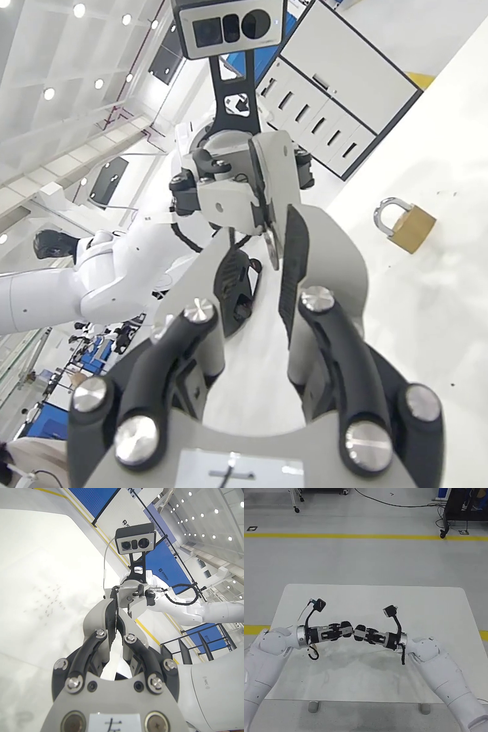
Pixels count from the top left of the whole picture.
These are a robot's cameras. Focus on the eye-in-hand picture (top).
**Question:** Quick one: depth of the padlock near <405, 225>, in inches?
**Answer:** Estimated at 12.6 in.

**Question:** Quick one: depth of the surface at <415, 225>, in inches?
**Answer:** Estimated at 12.5 in.

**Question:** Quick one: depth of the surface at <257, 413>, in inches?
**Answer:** Estimated at 18.1 in.

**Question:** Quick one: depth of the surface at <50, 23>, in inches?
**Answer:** Estimated at 148.3 in.

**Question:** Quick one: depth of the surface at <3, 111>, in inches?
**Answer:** Estimated at 156.3 in.

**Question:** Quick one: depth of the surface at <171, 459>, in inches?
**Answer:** Estimated at 2.2 in.

